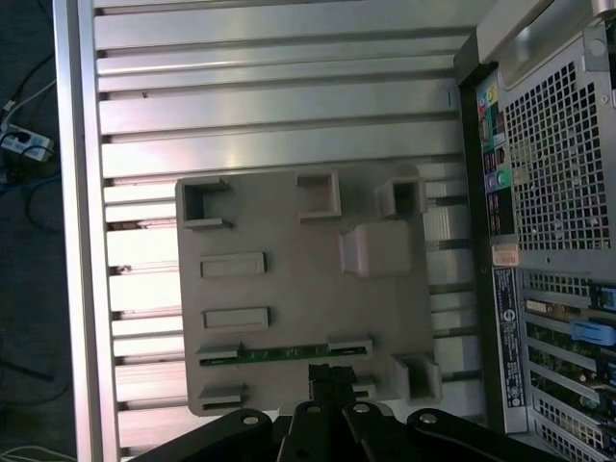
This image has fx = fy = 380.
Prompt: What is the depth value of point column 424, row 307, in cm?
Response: Looks like 33.7 cm.

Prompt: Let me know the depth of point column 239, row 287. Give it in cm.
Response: 33.0 cm, roughly.

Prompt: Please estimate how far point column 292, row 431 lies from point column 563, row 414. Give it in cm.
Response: Close to 26.3 cm.

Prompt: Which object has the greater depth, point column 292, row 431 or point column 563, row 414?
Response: It would be point column 563, row 414.

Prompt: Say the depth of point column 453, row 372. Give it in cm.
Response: Roughly 34.0 cm.

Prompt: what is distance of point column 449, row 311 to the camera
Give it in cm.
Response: Approximately 34.2 cm.

